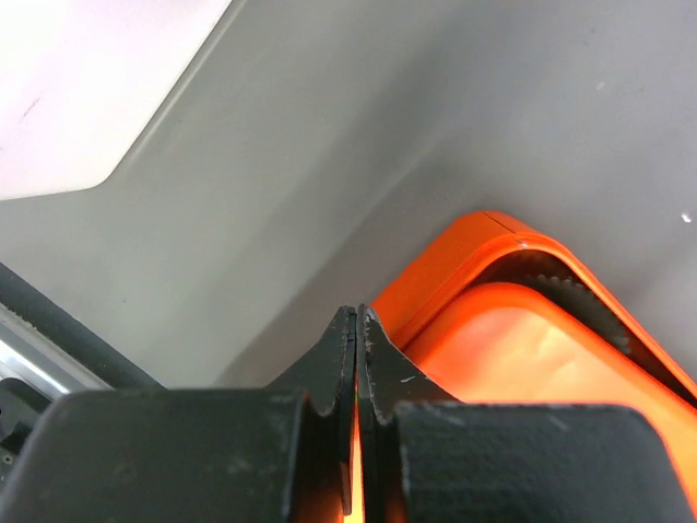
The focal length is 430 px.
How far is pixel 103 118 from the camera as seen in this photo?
16.0 centimetres

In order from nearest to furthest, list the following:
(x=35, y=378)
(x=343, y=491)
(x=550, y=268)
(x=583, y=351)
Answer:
(x=343, y=491) → (x=583, y=351) → (x=550, y=268) → (x=35, y=378)

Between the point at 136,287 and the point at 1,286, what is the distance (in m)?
0.085

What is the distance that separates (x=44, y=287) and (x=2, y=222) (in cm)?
3.5

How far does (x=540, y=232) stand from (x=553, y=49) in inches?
2.90

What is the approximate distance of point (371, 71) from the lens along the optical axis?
0.175 m

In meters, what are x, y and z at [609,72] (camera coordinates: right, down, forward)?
(0.104, -0.075, 0.167)

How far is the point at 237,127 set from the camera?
185 mm

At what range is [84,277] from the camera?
0.208 metres

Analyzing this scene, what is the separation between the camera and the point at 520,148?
177 mm

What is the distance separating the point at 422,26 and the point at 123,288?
0.589 feet

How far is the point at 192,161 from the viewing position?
0.623 ft

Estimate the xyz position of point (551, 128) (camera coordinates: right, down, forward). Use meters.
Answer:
(0.084, -0.055, 0.174)

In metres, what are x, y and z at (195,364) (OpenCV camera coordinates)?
(-0.077, 0.052, 0.216)

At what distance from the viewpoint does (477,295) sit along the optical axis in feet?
0.473

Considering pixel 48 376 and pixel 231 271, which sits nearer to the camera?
pixel 231 271

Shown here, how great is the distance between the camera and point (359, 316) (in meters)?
0.133

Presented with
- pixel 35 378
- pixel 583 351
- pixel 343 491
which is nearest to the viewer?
pixel 343 491

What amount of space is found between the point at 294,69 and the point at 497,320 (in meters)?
0.128

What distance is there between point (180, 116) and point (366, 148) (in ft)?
0.269

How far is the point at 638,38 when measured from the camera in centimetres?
16.4

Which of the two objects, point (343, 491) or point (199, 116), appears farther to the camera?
point (199, 116)
